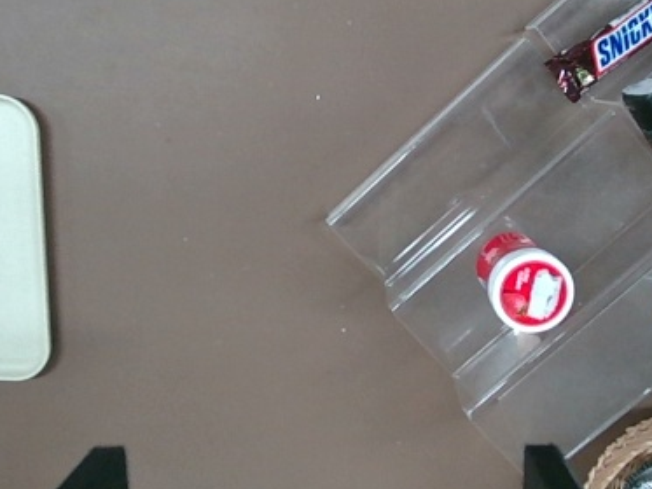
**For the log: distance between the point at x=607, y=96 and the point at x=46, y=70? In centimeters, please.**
Estimated: 46.5 centimeters.

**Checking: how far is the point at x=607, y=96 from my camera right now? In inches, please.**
Its depth is about 21.3 inches.

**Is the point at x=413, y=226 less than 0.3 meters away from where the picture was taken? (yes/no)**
No

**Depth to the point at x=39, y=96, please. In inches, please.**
About 23.7 inches.

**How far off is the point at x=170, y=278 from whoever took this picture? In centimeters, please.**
Approximately 62.3 centimeters.

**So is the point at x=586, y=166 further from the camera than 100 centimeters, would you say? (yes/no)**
No

